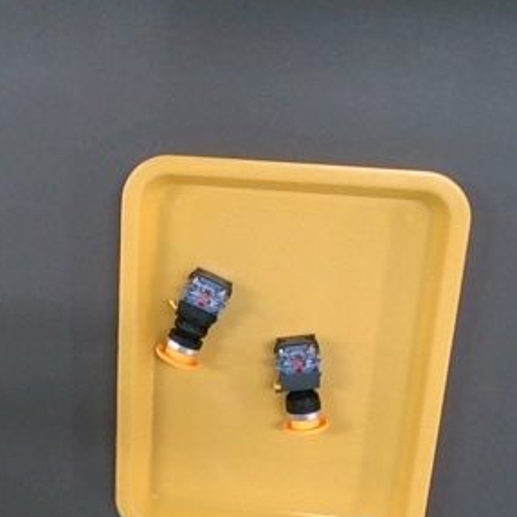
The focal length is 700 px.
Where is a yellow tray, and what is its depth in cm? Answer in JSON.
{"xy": [343, 254], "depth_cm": 56.4}
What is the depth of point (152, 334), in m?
0.595
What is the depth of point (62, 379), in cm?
62.8
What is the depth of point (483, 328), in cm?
56.6
